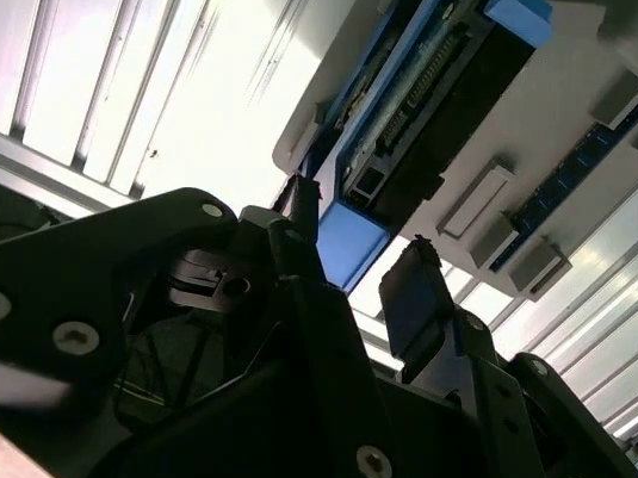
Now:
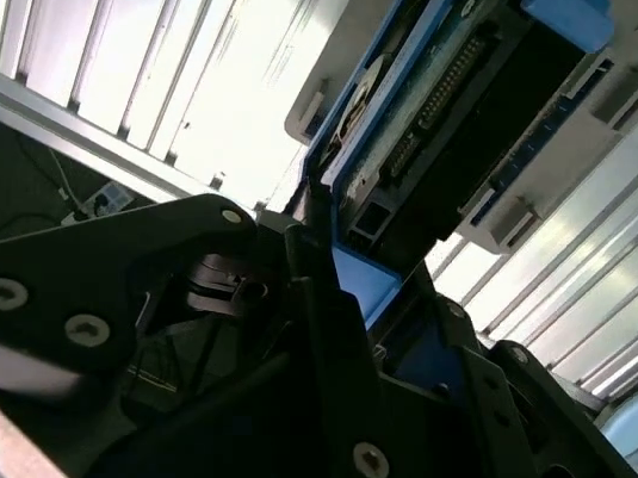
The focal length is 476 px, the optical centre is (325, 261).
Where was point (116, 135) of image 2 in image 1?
[70, 166]
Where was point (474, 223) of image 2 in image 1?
[493, 269]
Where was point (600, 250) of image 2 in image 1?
[630, 287]
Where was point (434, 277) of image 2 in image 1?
hidden
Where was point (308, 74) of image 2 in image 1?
[297, 93]
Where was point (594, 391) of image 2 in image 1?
[616, 433]
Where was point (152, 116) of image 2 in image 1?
[112, 143]
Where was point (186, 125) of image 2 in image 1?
[153, 153]
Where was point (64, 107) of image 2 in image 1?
[6, 135]
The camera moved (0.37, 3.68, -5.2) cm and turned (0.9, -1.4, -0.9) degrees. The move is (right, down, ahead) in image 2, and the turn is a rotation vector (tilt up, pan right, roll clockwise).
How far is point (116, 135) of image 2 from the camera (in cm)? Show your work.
In image 1: (70, 166)
Lens distortion: small
Corrected for the turn = (70, 166) rotated by (-0.9, 1.4, 0.9) degrees = (87, 171)
Disparity in y = 171 - 135 = 36 px
Pixels from centre = 171 - 261 = -90 px
Depth = (focal length × move down - pixels from centre × move ahead) / disparity = (476 × 3.68 - (-90) × (-5.2)) / 36 = (1751.68 - 468) / 36 = 1283.68 / 36 = 35.7 cm
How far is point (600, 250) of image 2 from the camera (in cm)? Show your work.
In image 1: (630, 287)
Lens distortion: small
Corrected for the turn = (630, 287) rotated by (-0.9, 1.4, 0.9) degrees = (646, 300)
Disparity in y = 300 - 250 = 50 px
Pixels from centre = 300 - 261 = 39 px
Depth = (focal length × move down - pixels from centre × move ahead) / disparity = (476 × 3.68 - 39 × (-5.2)) / 50 = (1751.68 - (-202.8)) / 50 = 1954.48 / 50 = 39.1 cm
